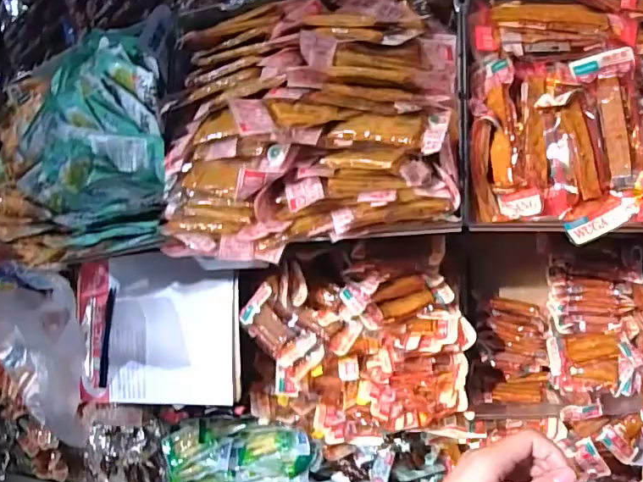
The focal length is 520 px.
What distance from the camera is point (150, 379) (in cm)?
68.5

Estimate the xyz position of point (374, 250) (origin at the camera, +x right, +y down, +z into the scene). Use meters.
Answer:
(0.060, 0.011, 0.591)

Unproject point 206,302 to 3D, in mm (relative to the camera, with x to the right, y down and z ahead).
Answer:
(-154, 74, 677)

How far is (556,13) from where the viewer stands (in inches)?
16.34

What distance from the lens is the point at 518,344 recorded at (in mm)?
653

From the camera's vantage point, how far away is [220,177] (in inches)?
19.86

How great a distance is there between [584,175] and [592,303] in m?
0.286

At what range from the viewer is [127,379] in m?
0.697

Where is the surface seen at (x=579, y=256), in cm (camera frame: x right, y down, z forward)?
(33.6, 1.5, 62.7)

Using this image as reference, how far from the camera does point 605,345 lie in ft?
1.960

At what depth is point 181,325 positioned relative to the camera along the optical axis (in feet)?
2.243

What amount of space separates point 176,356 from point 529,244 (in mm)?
542

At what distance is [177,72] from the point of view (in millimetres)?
531

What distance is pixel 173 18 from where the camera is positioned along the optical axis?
0.525 m
